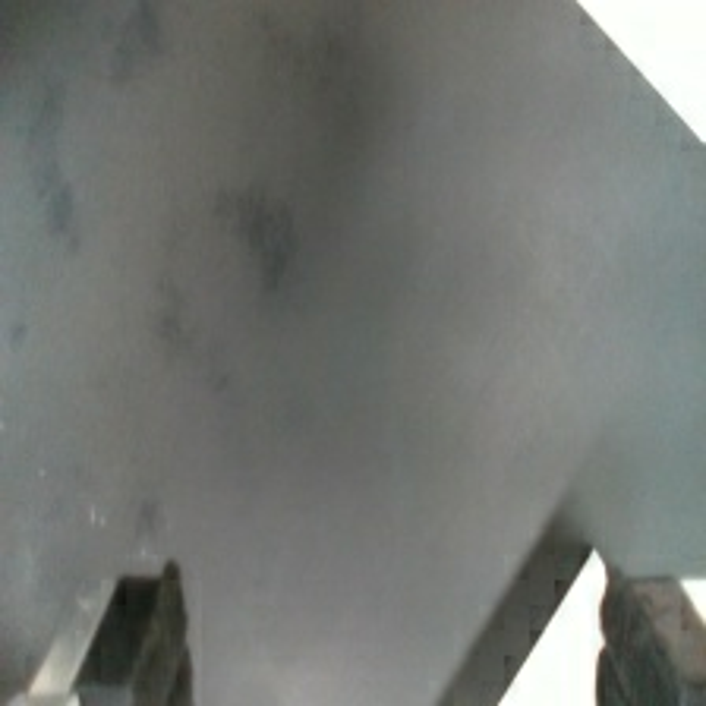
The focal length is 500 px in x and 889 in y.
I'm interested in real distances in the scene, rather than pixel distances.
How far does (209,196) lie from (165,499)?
0.054 metres

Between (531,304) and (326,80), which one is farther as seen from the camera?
(531,304)

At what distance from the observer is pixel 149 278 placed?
5.44 inches

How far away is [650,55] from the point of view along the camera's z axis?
14.6cm

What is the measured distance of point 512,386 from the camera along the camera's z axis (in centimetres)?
16.0

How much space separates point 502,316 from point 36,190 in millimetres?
132

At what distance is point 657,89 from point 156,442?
160 millimetres

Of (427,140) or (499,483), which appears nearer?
(427,140)

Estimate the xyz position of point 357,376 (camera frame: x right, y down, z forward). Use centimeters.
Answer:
(0.0, 0.5, 15.2)

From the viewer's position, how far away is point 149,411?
14.5 centimetres

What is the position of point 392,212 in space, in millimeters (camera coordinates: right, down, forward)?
(10, -22, 144)

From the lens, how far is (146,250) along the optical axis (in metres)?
0.137

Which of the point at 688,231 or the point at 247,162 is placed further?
the point at 688,231

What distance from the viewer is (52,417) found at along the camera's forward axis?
142 millimetres

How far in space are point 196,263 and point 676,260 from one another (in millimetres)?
148

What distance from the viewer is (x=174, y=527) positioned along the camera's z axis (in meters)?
0.153

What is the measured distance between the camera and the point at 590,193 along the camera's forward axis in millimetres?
151

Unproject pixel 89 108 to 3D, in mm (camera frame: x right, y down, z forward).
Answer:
(-69, -34, 128)

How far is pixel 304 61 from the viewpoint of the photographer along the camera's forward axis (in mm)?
133
